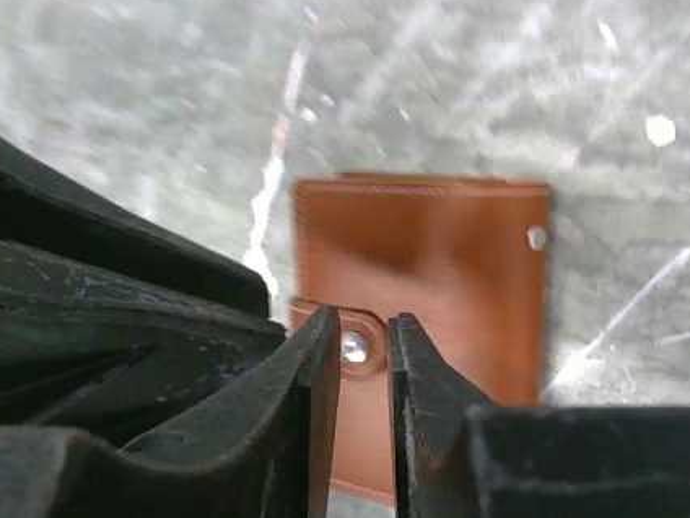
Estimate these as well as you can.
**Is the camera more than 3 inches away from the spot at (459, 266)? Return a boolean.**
true

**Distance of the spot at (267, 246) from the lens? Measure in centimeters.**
roughly 23.7 centimeters

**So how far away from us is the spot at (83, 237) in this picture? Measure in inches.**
roughly 5.5 inches

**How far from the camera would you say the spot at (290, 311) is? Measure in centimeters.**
roughly 21.9 centimeters

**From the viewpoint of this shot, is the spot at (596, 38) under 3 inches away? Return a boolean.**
false

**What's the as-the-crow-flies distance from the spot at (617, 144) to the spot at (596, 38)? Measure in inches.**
roughly 1.2 inches

